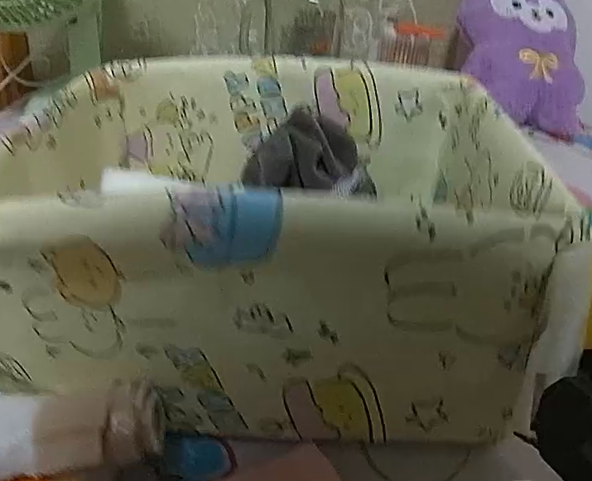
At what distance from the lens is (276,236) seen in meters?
0.12

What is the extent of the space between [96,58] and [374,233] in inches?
20.09

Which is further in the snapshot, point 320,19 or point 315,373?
point 320,19

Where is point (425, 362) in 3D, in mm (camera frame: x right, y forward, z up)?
(38, 145, -36)

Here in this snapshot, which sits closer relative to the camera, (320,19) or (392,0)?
(320,19)

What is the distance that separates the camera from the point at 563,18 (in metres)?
0.48

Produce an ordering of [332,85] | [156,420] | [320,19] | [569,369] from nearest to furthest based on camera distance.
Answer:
[569,369], [156,420], [332,85], [320,19]

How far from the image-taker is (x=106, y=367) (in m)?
0.15

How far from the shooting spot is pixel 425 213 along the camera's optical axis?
118 mm

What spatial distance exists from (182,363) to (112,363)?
0.02 metres

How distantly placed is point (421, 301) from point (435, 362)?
0.03 metres

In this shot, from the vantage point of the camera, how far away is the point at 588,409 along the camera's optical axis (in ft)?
0.26

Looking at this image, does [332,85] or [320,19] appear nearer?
[332,85]

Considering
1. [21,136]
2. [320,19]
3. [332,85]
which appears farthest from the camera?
[320,19]

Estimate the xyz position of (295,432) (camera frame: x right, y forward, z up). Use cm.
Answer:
(-0.1, 16.6, -6.5)

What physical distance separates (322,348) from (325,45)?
400 millimetres

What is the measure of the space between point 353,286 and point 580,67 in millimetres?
635

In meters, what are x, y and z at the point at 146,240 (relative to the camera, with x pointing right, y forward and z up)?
(-0.037, 0.122, 0.001)

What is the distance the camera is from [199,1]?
589 mm

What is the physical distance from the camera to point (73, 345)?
0.14 metres

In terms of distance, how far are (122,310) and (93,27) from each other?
0.47 m

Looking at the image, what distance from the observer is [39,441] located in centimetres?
12.9

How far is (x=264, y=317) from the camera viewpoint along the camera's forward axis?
0.453 feet
